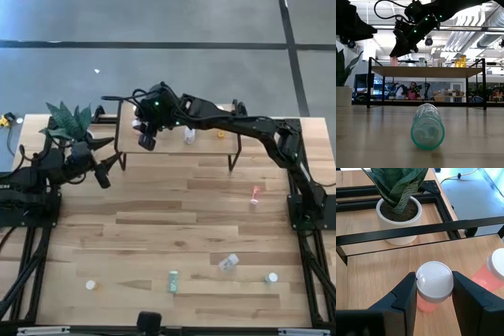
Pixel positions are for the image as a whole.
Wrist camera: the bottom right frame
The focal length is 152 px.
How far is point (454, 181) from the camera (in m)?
1.983
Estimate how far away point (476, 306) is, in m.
0.064
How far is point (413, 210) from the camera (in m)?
0.321
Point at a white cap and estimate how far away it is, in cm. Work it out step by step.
Location: (434, 280)
Edge pixels: (434, 261), (434, 303)
Span in pixels = 303 − 261 = 42 px
Actual span ≈ 2.9 cm
Depth = focal length × actual span / span in pixels = 152 × 2.9 / 42 = 10.5 cm
